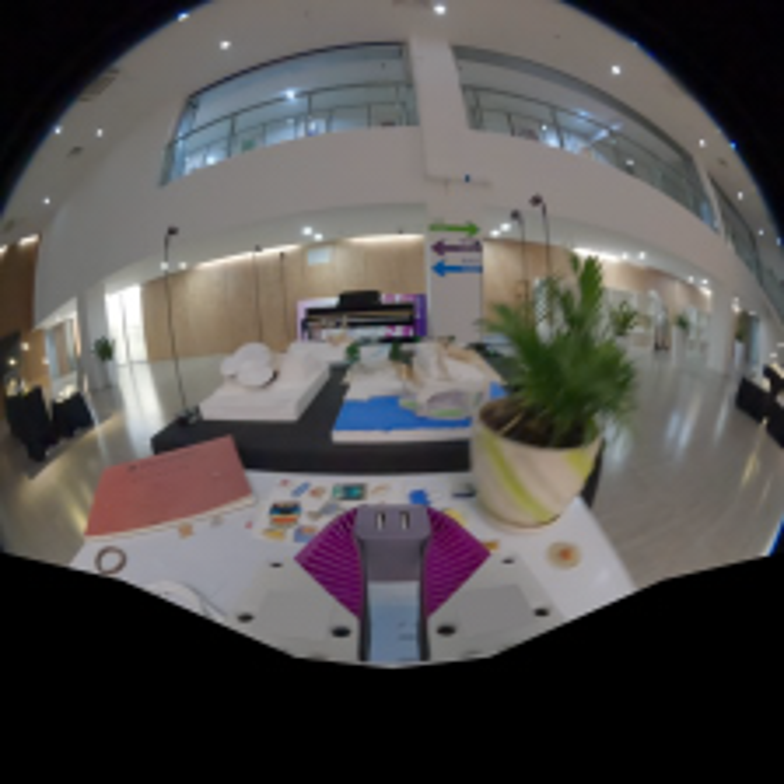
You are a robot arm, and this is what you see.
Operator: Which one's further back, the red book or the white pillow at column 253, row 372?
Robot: The white pillow.
